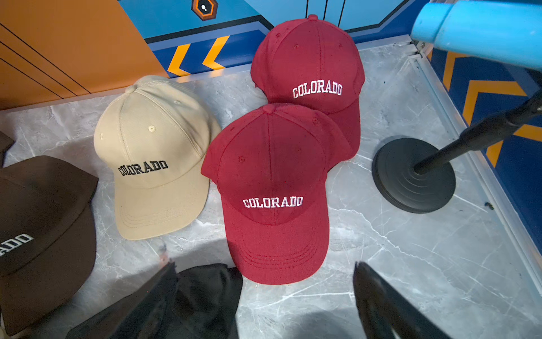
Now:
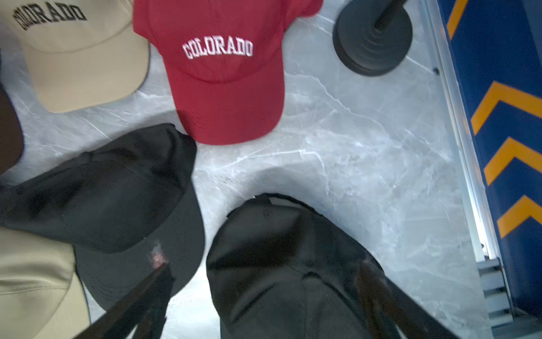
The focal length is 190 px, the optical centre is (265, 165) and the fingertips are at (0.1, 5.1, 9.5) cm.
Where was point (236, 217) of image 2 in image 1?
out of view
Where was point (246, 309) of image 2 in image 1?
out of view
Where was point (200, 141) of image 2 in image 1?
[247, 277]
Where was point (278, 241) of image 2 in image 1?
out of view
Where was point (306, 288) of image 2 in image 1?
out of view
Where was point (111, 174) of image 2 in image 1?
[168, 331]
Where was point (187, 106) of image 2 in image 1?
[237, 240]
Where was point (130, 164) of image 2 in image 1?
[186, 319]
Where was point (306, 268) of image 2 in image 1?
out of view
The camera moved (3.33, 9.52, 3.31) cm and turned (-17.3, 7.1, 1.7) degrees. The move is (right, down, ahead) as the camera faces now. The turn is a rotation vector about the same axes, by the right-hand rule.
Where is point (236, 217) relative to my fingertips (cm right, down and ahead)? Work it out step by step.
In image 1: out of view, so can't triangulate
Estimated depth ≈ 22.2 cm
Right of the camera ≈ -3.3 cm
Down from the camera ≈ 5.6 cm
From the fingertips = (right, down, depth) − fingertips = (-3.3, 5.6, 22.2) − (0.1, 5.1, 9.5) = (-3.4, 0.5, 12.7) cm
Between the fingers? no
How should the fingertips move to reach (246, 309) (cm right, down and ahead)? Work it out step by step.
In image 1: out of view, so can't triangulate
Estimated depth ≈ 16.9 cm
Right of the camera ≈ -1.6 cm
Down from the camera ≈ 11.9 cm
From the fingertips = (right, down, depth) − fingertips = (-1.6, 11.9, 16.9) − (0.1, 5.1, 9.5) = (-1.7, 6.8, 7.4) cm
Between the fingers? no
